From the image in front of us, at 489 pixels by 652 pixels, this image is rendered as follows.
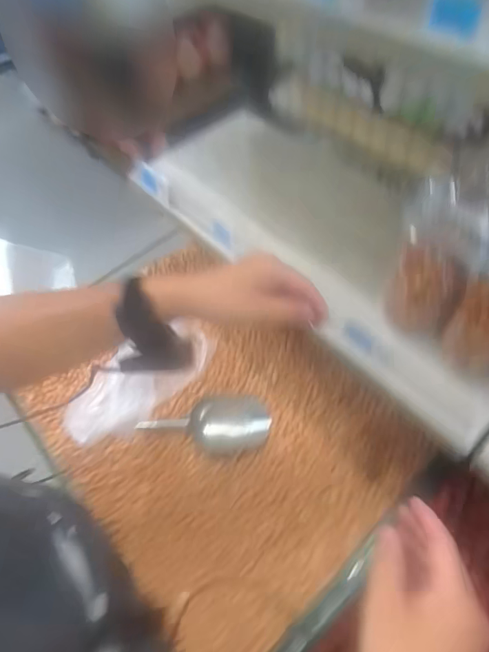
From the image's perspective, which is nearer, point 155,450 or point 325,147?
point 155,450

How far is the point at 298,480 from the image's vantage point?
647mm

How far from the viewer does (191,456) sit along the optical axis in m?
0.701

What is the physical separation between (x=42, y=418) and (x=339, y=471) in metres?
0.534

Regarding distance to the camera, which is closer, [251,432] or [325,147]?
[251,432]

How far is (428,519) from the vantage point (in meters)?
0.300

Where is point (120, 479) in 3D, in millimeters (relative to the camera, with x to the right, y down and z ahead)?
(-204, 252, 658)

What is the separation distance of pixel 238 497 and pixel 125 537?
7.15 inches

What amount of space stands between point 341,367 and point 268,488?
0.250 meters

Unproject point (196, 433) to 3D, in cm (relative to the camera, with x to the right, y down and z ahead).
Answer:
(-8.4, 18.8, 70.1)

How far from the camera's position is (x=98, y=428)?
2.283ft

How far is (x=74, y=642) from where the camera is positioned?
0.956 feet

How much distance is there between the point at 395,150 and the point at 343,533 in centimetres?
64.1

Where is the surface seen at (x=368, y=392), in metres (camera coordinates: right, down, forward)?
(0.223, 0.119, 0.719)

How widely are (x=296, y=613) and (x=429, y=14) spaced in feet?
2.281

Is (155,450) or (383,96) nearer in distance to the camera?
(383,96)

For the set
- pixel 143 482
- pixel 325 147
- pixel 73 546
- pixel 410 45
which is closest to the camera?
pixel 410 45

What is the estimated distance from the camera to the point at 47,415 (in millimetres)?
736

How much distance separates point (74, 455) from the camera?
2.250ft

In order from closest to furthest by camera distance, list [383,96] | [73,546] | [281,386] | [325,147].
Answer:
[73,546], [383,96], [281,386], [325,147]

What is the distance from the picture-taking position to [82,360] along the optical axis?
377mm

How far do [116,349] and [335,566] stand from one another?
0.453m

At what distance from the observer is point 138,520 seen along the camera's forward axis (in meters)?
0.623
